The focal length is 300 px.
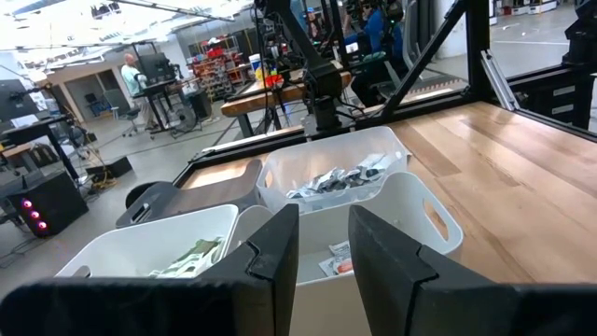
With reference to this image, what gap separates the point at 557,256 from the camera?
0.28 m

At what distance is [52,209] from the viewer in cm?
277.0

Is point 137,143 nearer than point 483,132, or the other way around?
point 483,132

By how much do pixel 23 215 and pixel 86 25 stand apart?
262.5 cm

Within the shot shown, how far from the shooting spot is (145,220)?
0.45 m

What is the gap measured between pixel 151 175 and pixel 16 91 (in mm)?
1774

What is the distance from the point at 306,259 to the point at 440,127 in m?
0.46

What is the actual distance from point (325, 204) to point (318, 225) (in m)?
0.07

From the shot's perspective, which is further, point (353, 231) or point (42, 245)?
point (42, 245)

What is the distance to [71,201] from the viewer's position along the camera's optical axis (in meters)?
2.93

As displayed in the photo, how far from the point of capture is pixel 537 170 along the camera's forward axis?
0.41 m

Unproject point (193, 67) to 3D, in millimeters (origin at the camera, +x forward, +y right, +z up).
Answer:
(4380, -1566, 1506)

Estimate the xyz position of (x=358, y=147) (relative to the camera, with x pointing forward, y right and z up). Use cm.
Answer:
(60.8, 11.6, 4.9)

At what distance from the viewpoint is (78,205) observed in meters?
2.99

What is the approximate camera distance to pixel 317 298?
23.7cm

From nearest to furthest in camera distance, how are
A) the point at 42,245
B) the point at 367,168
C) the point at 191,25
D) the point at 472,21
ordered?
the point at 367,168, the point at 472,21, the point at 42,245, the point at 191,25

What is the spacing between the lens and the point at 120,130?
4614mm
